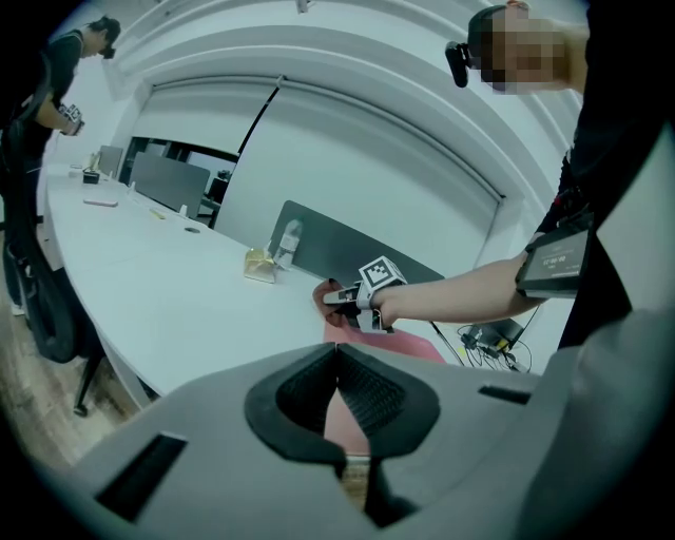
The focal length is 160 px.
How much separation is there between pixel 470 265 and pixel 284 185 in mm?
1366

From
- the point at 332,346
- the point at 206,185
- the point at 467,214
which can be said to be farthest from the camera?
the point at 467,214

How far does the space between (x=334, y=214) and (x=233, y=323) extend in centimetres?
75.7

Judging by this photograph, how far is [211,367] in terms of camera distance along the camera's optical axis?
158 millimetres

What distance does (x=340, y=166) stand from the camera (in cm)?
80.7

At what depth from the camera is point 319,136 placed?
0.762 metres

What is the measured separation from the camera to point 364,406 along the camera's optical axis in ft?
0.248

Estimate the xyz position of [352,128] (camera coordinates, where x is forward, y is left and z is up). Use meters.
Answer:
(0.755, -0.084, 0.831)

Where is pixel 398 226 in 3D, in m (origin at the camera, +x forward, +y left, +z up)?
(0.893, -0.353, 0.252)

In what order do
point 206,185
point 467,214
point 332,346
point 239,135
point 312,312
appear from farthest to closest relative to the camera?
point 467,214 > point 239,135 > point 206,185 > point 312,312 > point 332,346

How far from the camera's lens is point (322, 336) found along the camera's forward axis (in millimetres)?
337

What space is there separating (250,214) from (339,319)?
0.820 meters

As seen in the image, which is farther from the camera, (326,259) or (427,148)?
(427,148)

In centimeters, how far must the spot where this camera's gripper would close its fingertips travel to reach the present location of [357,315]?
26.6

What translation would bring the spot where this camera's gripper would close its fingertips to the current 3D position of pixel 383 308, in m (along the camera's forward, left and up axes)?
(0.200, -0.083, -0.028)

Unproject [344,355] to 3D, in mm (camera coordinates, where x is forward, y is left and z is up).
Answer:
(95, -4, -57)

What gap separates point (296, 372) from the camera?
2.66 inches

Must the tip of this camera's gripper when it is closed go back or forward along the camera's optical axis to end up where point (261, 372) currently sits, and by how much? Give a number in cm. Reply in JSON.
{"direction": "back", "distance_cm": 4.7}

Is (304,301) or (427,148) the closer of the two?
(304,301)

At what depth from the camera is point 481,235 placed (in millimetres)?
925

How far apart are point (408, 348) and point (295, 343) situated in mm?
354

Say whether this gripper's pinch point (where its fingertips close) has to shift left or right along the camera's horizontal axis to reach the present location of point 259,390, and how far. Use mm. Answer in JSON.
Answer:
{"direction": "left", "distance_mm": 39}

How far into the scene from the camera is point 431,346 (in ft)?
1.690

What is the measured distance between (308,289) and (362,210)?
0.575 m

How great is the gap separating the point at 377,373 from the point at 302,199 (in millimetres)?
917

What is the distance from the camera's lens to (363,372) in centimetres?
7.8

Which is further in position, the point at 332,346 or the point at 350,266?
the point at 350,266
